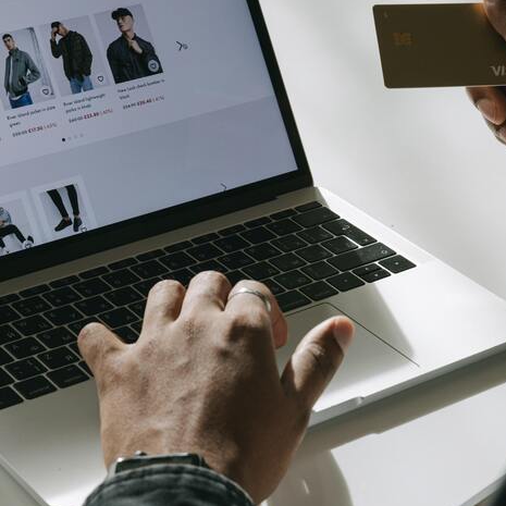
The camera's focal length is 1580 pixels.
So which is further, the silver ring on finger or the gold credit card @ (442, 47)?
[A] the gold credit card
[B] the silver ring on finger
A

What's the depth to the trackpad?
[A] 840 mm
[B] 1456 mm
[C] 485 mm
[D] 2523 mm
A

What is the true length of the silver ring on finger, not its size in pixels?
20 mm

